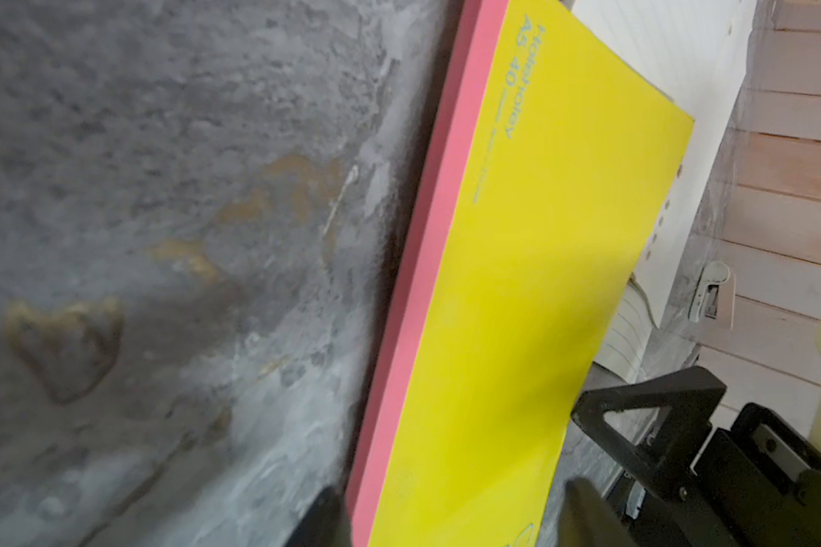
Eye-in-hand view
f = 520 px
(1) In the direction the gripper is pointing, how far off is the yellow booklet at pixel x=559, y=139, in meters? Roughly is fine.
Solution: 0.09 m.
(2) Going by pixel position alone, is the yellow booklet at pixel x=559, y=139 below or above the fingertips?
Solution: Above.
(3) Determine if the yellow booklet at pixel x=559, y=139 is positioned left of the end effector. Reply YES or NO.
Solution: NO.
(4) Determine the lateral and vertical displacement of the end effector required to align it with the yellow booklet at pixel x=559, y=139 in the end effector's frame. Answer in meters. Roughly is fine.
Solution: Right: 0.03 m and up: 0.03 m.
